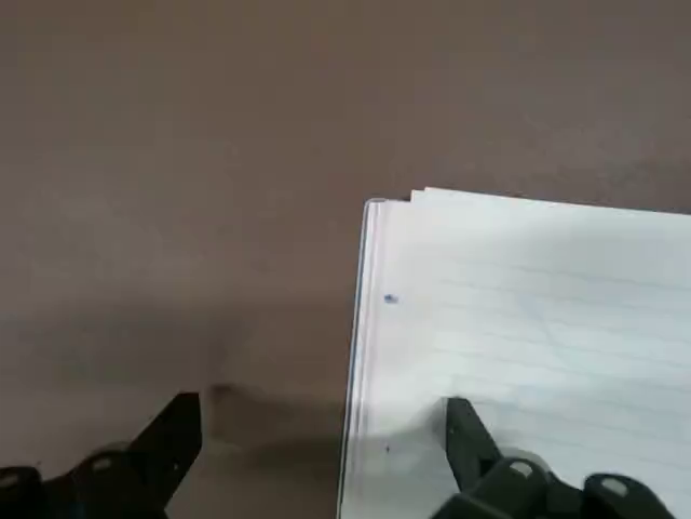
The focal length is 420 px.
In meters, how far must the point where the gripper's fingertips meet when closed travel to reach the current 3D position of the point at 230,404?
0.036

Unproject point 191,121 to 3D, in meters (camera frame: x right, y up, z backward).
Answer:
(-0.059, 0.054, -0.158)

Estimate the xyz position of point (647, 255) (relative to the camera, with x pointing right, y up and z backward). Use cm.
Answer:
(9.9, 0.3, -13.7)

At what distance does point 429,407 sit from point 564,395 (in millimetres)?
45

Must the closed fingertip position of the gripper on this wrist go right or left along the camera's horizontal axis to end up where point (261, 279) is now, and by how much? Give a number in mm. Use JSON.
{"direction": "left", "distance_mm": 24}

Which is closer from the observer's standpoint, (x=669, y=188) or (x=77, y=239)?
(x=669, y=188)

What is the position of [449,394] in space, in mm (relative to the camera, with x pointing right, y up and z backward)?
(35, -44, -144)

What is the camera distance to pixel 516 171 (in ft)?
0.482

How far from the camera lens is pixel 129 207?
16.0 centimetres

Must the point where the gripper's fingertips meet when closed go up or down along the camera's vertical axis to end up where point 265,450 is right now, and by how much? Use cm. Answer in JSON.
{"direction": "down", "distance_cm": 1.9}

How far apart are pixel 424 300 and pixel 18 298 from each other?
0.519 feet

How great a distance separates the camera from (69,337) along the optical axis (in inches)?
6.42

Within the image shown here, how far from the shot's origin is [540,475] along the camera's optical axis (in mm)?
93

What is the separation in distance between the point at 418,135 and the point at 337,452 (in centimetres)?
11.9

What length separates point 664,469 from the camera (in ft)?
0.452

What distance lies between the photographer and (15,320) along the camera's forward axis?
0.165m

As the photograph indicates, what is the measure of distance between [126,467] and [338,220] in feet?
0.320

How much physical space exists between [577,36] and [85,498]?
19.2 cm

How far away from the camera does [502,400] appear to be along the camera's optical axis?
142 millimetres

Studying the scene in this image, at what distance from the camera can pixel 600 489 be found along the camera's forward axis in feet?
0.289

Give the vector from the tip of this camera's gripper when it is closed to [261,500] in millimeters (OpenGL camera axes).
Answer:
(-24, -38, -1)

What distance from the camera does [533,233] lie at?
0.141 m

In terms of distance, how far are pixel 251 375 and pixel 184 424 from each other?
3.3 cm
